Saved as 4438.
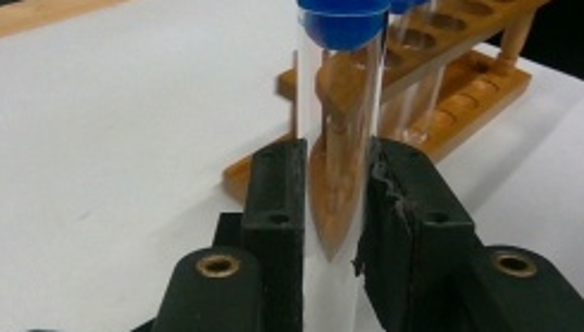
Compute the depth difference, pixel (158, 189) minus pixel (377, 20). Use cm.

Pixel (158, 189) is farther by 20.7 centimeters.

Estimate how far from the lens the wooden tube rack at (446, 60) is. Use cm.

Around 24.9 centimeters.

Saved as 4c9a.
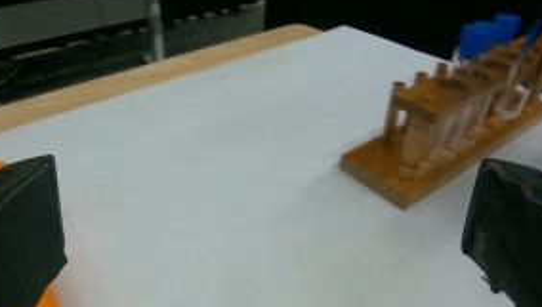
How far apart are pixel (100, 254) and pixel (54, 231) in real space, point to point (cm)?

My estimate is 21.5 centimeters.

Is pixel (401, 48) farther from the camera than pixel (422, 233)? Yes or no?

Yes

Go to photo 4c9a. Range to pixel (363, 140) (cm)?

About 40.7 centimeters.

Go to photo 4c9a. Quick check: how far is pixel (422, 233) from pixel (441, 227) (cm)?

Looks like 1.7 centimeters.

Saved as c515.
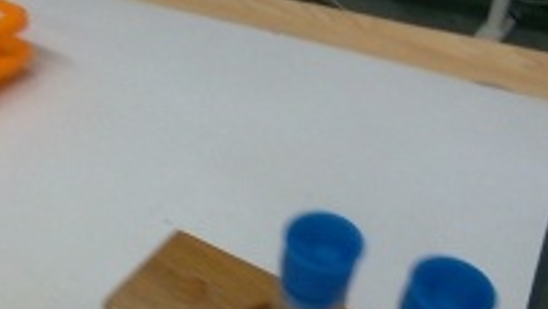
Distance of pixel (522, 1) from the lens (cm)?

192.3 centimeters from the camera.

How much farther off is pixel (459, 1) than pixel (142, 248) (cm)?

by 168.5 centimeters

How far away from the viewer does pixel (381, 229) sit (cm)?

It's about 30.1 centimeters away.

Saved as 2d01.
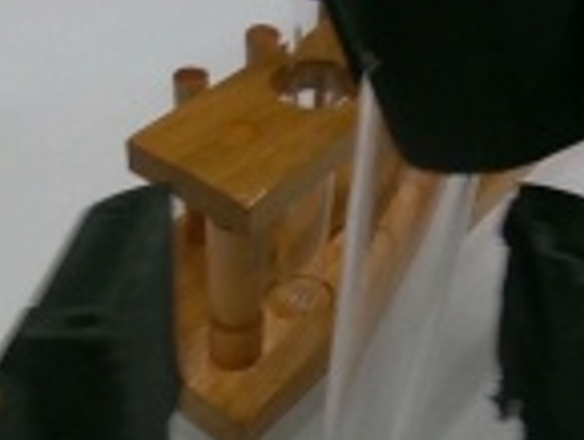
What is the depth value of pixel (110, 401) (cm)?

Maybe 7.7 centimeters.

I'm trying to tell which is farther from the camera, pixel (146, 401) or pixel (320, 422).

Pixel (320, 422) is more distant.

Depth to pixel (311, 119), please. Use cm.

19.7 centimeters from the camera.

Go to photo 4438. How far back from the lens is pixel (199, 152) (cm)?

30.4 centimeters from the camera.

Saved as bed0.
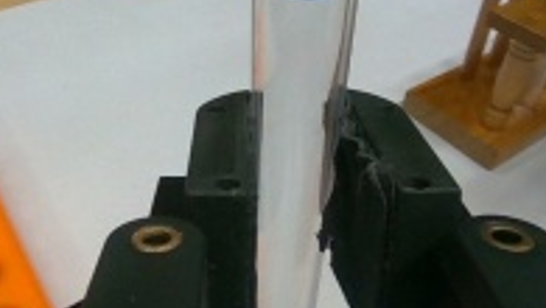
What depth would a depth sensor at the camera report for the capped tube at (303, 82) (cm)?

Looks like 7.4 centimeters.

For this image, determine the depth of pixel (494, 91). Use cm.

Roughly 34.3 centimeters.

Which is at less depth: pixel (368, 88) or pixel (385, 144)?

Pixel (385, 144) is closer.

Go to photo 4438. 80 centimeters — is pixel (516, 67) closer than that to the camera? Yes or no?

Yes

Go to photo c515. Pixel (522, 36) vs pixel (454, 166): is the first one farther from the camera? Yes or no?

Yes

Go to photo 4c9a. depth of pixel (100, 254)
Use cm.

27.2 centimeters, roughly.

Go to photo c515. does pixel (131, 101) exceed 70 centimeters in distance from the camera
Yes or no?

No

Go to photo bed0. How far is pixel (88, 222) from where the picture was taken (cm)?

That's 28.8 centimeters.

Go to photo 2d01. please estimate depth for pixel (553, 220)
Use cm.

Its depth is about 9.2 centimeters.

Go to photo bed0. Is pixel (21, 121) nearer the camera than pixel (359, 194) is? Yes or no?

No

